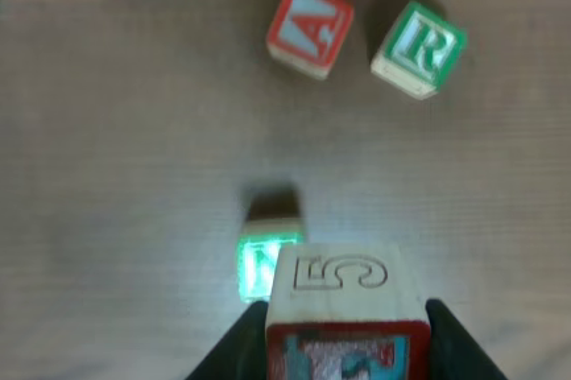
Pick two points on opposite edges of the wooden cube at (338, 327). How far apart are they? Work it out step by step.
Real span ≈ 3.0 cm
Edges: (267, 327), (429, 327)
Span in pixels = 429 − 267 = 162 px
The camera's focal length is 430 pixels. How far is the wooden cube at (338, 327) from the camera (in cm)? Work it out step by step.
Distance from the camera = focal length × real span ÷ span in pixels = 430 × 3.0 ÷ 162 = 8.0 cm
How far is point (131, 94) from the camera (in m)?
0.208
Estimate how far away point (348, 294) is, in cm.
8.6
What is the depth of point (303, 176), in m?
0.219
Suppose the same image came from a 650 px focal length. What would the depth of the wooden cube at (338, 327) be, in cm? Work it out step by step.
Distance from the camera = focal length × real span ÷ span in pixels = 650 × 3.0 ÷ 162 = 12.0 cm
